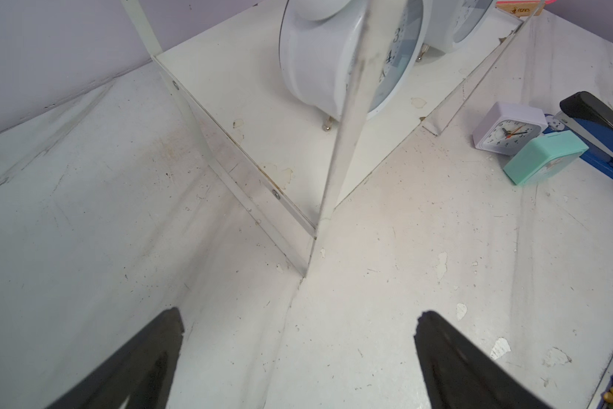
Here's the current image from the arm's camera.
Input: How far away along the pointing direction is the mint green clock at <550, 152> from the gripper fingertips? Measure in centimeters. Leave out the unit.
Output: 22.2
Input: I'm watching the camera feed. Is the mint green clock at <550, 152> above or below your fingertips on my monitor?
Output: above
